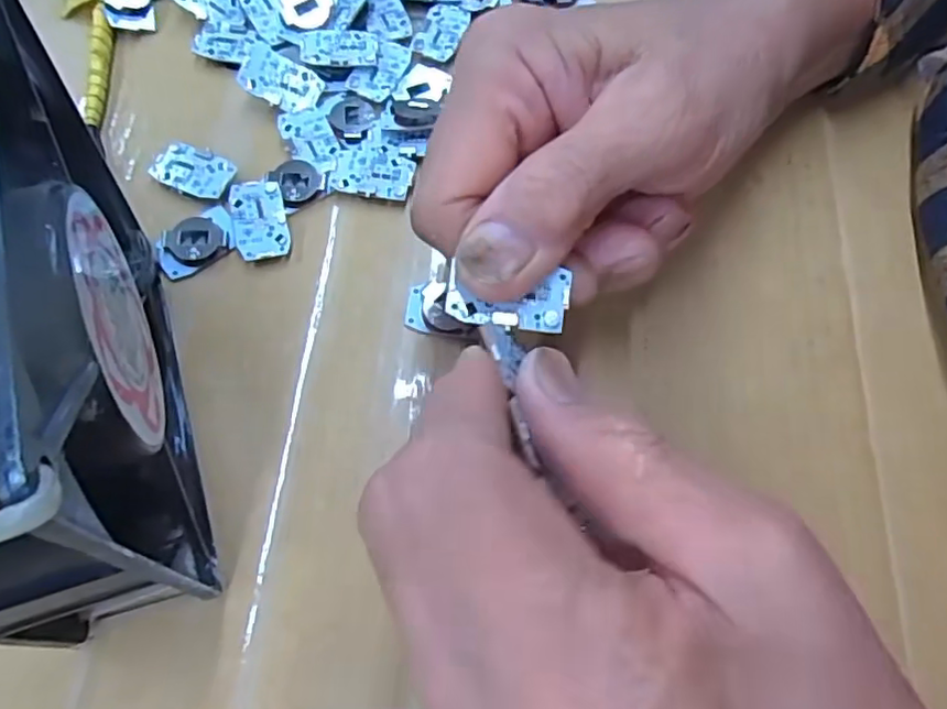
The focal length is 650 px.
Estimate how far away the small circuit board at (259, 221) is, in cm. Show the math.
Edge pixels: (251, 181), (265, 259)
Real size ≈ 2.8 cm
Size in pixels = √((265 − 251)² + (259 − 181)²) = 79 px
Distance = focal length × real size / size in pixels = 650 × 2.8 / 79 = 23.0 cm
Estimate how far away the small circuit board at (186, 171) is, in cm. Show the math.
Edge pixels: (156, 156), (228, 187)
Real size ≈ 2.9 cm
Size in pixels = √((228 − 156)² + (187 − 156)²) = 78 px
Distance = focal length × real size / size in pixels = 650 × 2.9 / 78 = 24.2 cm
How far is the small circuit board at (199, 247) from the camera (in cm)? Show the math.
Edge pixels: (159, 265), (231, 219)
Real size ≈ 2.9 cm
Size in pixels = √((231 − 159)² + (265 − 219)²) = 85 px
Distance = focal length × real size / size in pixels = 650 × 2.9 / 85 = 22.2 cm
